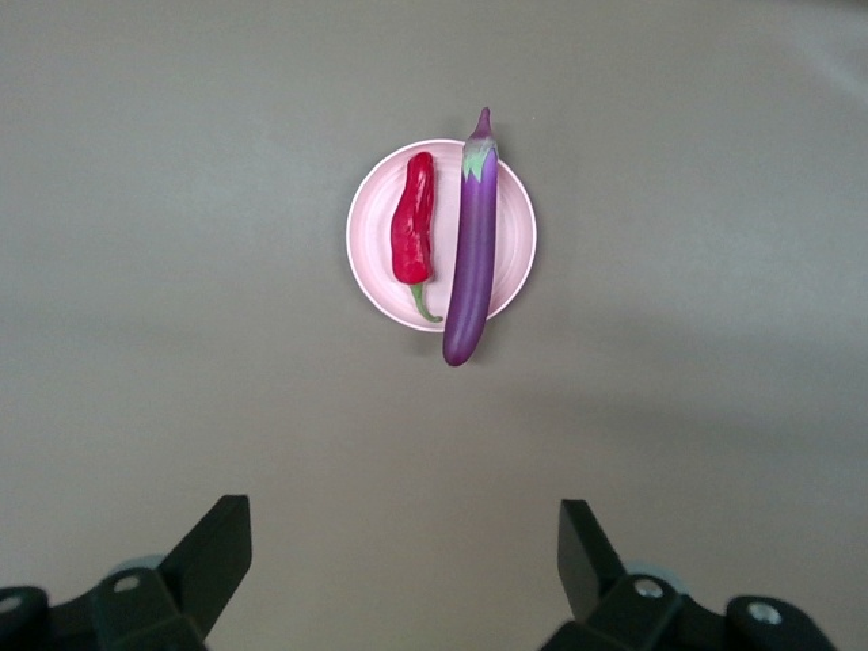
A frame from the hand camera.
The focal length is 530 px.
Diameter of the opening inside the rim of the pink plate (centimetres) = 18.9
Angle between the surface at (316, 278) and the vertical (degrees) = 90
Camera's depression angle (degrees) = 82
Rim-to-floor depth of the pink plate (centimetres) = 2.0
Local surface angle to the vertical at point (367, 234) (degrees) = 73
